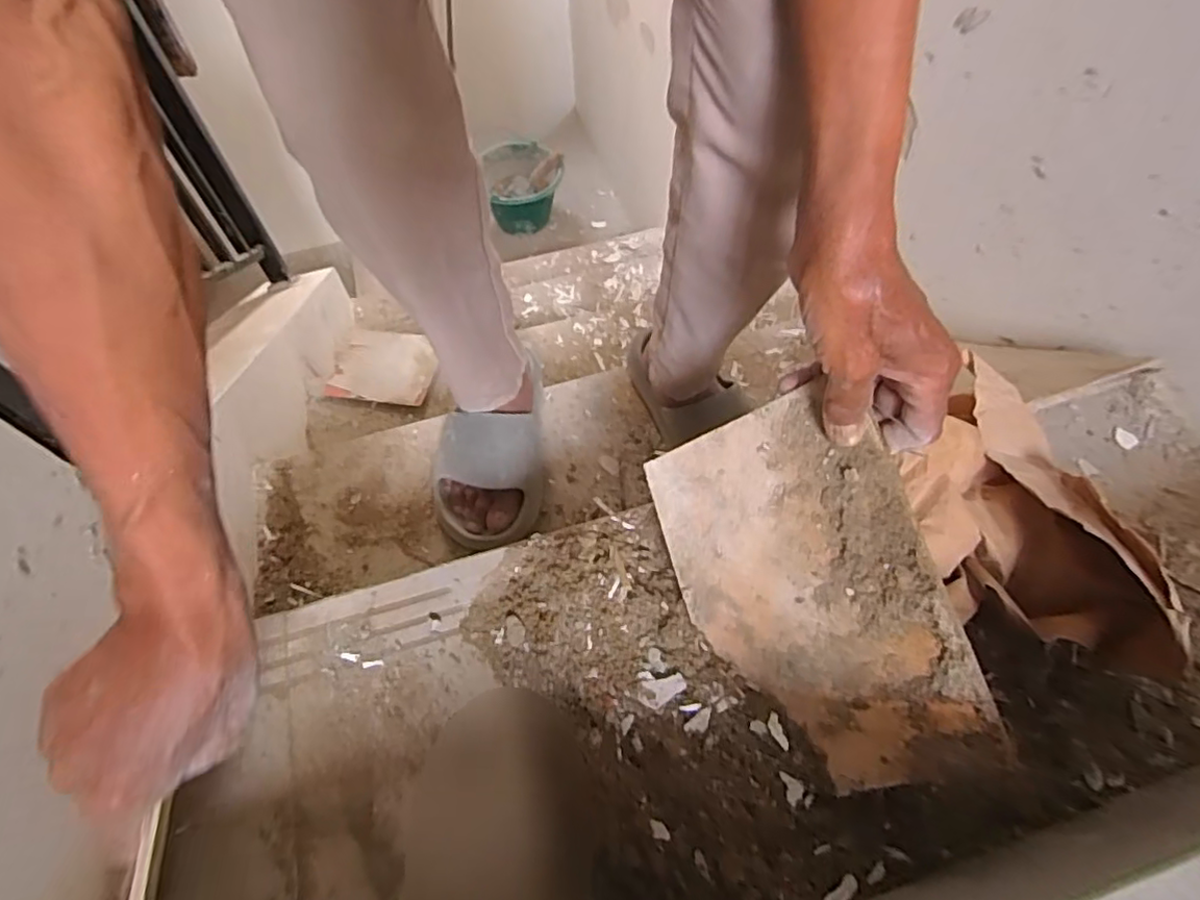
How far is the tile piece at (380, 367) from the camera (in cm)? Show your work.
Opposite edges: (336, 361), (436, 373)
Physical size ≈ 16.7 cm
Size in pixels = √((436 - 336)² + (373 - 361)²) = 101 px
Focal length ≈ 640 px
Depth = focal length · physical size / size in pixels = 640 · 16.7 / 101 = 105.8 cm
